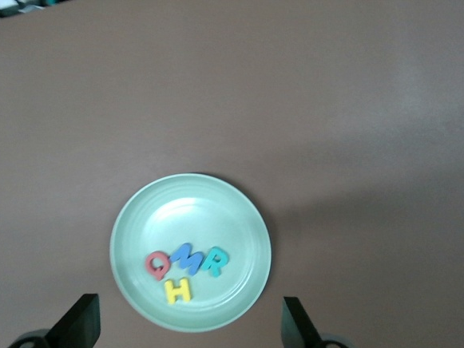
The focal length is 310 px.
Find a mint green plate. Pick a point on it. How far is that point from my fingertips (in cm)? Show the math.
Where the fingertips would meet: pixel (191, 311), depth ≈ 16.4 cm
Mint green plate: pixel (198, 211), depth ≈ 39.7 cm
Ahead = object depth − fingertip depth = 39.7 − 16.4 = 23.3 cm
Right of the fingertips ≈ -0.6 cm
Down from the fingertips ≈ -4.2 cm
Distance = √(ahead² + right² + down²) = √(23.3² + (-0.6)² + (-4.2)²) = 23.7 cm
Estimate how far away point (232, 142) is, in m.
0.392
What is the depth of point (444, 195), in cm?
37.4
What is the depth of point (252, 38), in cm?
38.1
